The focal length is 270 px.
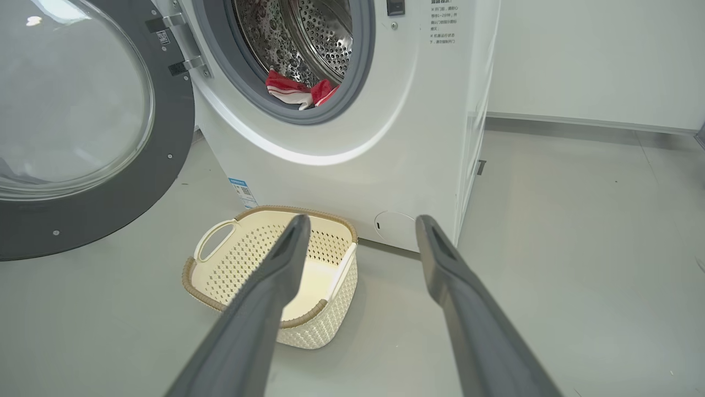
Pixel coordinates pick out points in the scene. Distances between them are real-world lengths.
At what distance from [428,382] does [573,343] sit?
0.23 m

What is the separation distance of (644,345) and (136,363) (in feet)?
2.71

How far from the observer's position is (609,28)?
60.0 centimetres

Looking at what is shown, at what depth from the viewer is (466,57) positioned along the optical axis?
0.29m

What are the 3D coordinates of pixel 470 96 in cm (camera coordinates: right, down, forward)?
(14.1, -11.8, 31.8)

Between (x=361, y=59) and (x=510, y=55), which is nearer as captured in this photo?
(x=361, y=59)

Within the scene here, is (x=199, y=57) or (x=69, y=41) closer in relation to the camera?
(x=69, y=41)

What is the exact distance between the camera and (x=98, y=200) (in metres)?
0.40

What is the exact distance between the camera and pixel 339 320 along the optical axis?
1.417 ft

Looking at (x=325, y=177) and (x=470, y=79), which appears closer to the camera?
(x=470, y=79)

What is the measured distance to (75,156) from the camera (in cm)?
35.9

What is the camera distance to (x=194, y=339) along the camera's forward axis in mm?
487

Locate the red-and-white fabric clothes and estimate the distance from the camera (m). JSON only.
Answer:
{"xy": [297, 91], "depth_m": 0.521}

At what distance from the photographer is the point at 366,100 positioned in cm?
39.4

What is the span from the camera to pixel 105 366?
470 millimetres

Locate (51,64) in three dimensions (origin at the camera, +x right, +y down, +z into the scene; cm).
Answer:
(-37.2, -16.5, 31.5)

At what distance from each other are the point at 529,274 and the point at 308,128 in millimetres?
482

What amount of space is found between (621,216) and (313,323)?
0.68 meters
